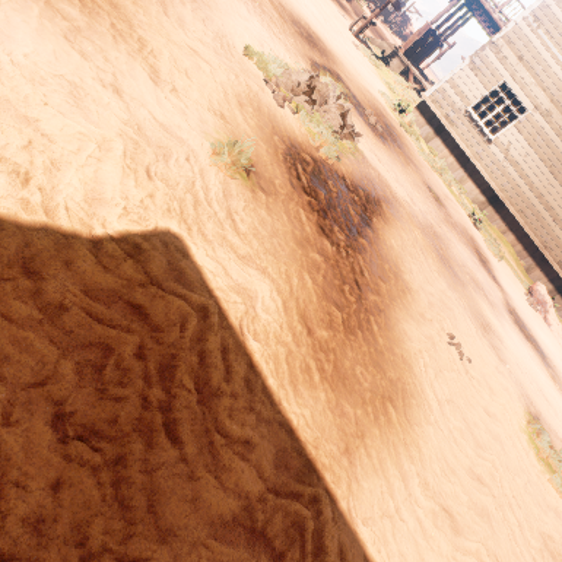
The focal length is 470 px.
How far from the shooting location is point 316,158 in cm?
646

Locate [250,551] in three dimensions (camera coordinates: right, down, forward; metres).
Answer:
(-0.13, 1.35, 2.63)

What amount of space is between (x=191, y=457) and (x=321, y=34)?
1302 centimetres

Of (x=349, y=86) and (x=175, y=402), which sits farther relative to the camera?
(x=349, y=86)

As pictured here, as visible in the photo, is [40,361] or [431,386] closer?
[40,361]

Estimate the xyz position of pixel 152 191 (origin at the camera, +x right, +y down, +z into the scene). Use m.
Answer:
(-0.93, -0.68, 3.53)

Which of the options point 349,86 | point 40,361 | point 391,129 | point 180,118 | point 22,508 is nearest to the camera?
point 22,508

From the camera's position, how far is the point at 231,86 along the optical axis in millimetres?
5660

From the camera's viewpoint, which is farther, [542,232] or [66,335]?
[542,232]

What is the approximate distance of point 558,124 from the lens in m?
13.9

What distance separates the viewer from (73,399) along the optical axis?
237cm

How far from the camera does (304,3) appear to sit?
44.1ft

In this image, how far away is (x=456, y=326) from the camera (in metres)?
6.81

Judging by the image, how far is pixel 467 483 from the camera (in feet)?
14.9

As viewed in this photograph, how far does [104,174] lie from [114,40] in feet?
6.12

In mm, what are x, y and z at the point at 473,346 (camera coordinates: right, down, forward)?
(2904, 958, 6878)

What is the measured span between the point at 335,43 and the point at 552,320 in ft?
35.1

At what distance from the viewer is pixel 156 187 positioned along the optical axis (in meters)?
3.59

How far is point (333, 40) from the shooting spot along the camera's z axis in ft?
44.6

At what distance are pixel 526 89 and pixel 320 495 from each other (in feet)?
50.6

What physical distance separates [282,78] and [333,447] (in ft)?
18.4

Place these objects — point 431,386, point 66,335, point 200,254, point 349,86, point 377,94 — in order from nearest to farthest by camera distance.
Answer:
point 66,335, point 200,254, point 431,386, point 349,86, point 377,94

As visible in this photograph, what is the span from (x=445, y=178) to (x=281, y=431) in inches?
506
